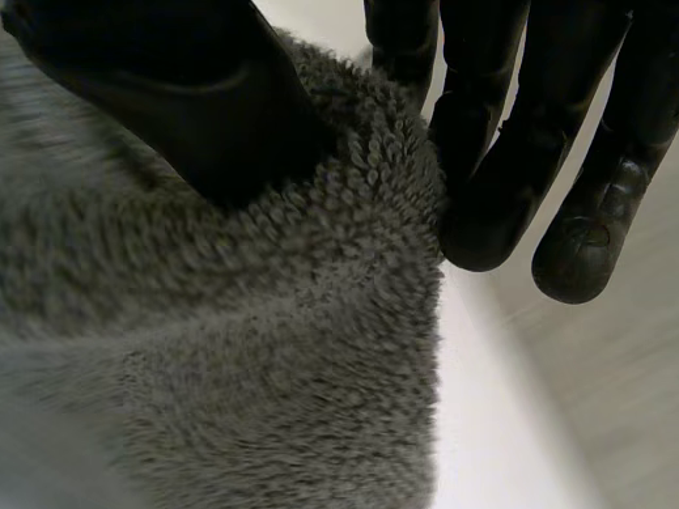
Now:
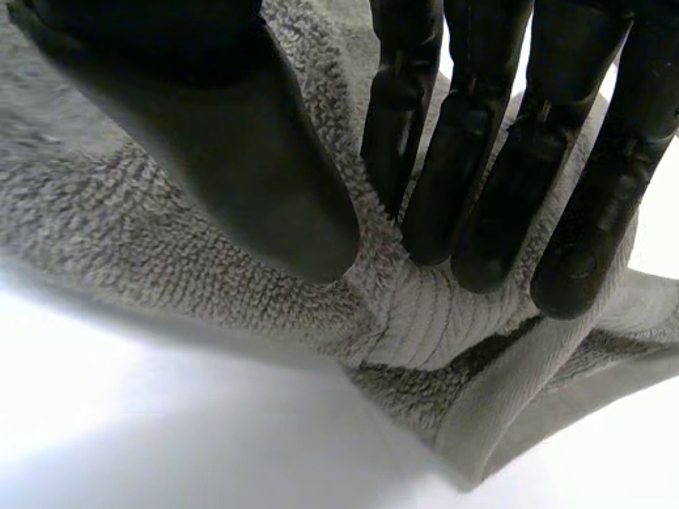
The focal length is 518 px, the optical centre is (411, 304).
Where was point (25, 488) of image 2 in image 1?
out of view
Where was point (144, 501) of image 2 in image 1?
out of view
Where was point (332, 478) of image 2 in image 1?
out of view
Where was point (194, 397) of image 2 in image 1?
out of view
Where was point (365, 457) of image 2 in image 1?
out of view
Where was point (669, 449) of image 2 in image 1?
out of view
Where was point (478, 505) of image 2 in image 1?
out of view
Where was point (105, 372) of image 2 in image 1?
out of view
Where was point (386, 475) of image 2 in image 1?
out of view
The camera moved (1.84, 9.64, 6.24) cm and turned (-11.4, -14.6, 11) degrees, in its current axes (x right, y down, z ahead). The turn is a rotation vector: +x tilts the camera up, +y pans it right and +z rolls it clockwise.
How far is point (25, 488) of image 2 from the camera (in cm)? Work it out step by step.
Match in image 1: out of view, so can't triangulate
Depth ≈ 12.7 cm
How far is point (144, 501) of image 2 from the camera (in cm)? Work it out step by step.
Match in image 1: out of view, so can't triangulate
Depth ≈ 13.6 cm
